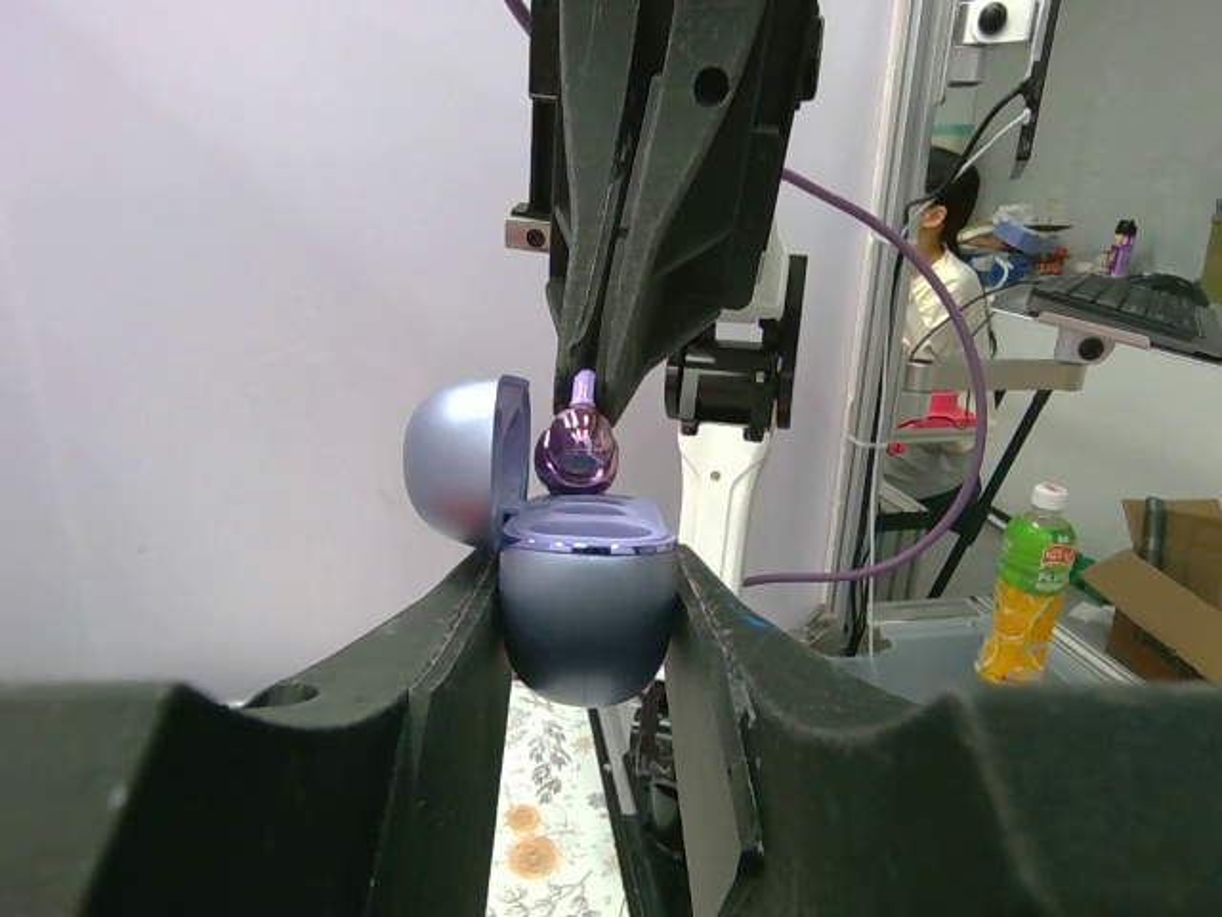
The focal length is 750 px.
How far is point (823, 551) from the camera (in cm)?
85.3
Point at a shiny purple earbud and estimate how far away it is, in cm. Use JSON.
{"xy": [575, 453], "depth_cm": 14.7}
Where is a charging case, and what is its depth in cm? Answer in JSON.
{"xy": [587, 562], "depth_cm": 10.4}
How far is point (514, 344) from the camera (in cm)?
72.8
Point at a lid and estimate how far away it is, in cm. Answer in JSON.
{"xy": [468, 434], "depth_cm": 10.8}
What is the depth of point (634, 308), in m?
0.16
